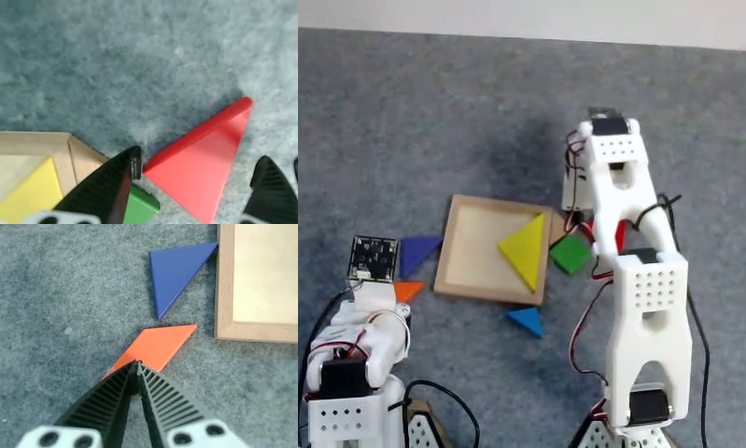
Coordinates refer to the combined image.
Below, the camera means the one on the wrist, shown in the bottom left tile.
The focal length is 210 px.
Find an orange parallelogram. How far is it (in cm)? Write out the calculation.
Position in the image: (160, 346)
Edges: (135, 339), (165, 365)
Apparent size = sqrt((165 - 135)^2 + (365 - 339)^2) = 40 px
Real size: about 2.5 cm
Distance from the camera = focal length * real size / apparent size = 210 * 2.5 / 40 = 13.1 cm
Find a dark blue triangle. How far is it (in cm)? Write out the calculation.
Position in the image: (176, 270)
Edges: (150, 252), (189, 282)
Apparent size = sqrt((189 - 150)^2 + (282 - 252)^2) = 49 px
Real size: about 3.3 cm
Distance from the camera = focal length * real size / apparent size = 210 * 3.3 / 49 = 14.1 cm
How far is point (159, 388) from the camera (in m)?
0.097
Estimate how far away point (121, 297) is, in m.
0.149
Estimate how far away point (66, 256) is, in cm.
15.8
